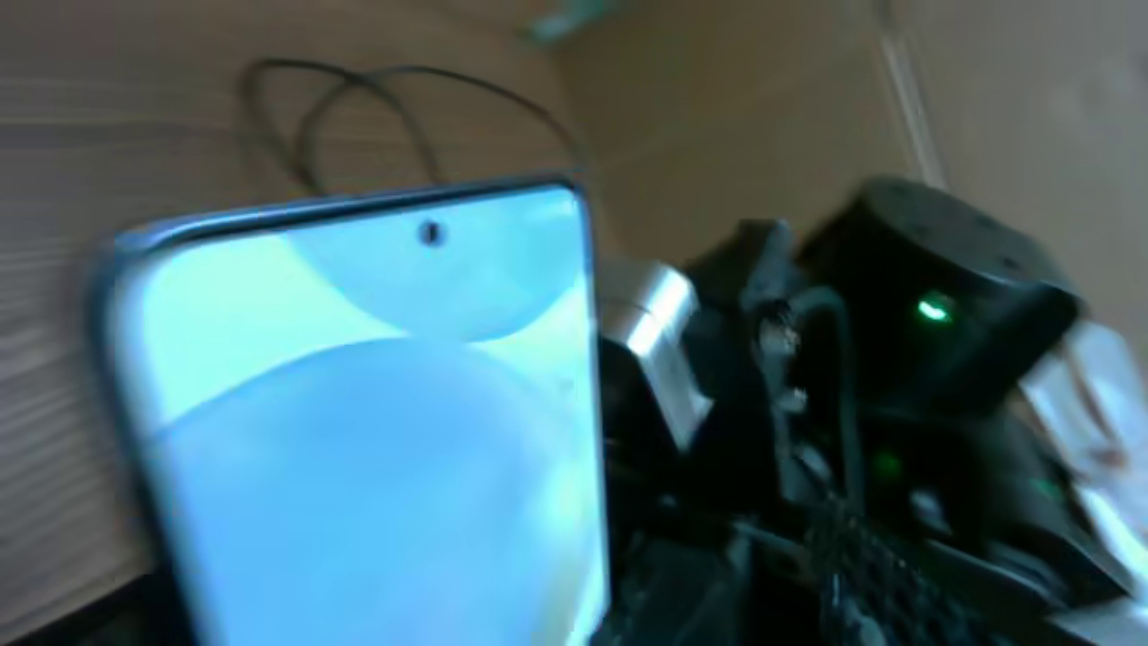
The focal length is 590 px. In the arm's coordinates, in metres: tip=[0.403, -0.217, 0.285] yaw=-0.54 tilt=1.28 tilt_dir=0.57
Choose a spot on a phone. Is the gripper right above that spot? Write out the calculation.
Phone: pixel (345, 340)
Going straight down, the gripper lands: left of the picture
Error right in the picture ≈ -0.045 m (as if seen from straight overhead; perspective puts the point's pixel right of the landing spot)
Error up in the picture ≈ 0.014 m
Picture right, in the arm's axes = (cos(yaw), sin(yaw)) = (cos(-0.54), sin(-0.54)) = (0.858, -0.514)
Picture up, in the arm's axes = (-sin(yaw), cos(yaw)) = (0.514, 0.858)
Move = error right × picture right + error up × picture up = -0.045 × (0.858, -0.514) + 0.014 × (0.514, 0.858) = (-0.031, 0.035) m
New position = tip + move = (0.403, -0.217) + (-0.031, 0.035) = (0.372, -0.182) m
Distance to move = √((-0.031)² + 0.035²) = 0.047 m
Lined up (within 0.02 m)? 0.047 ≥ 0.02, so no
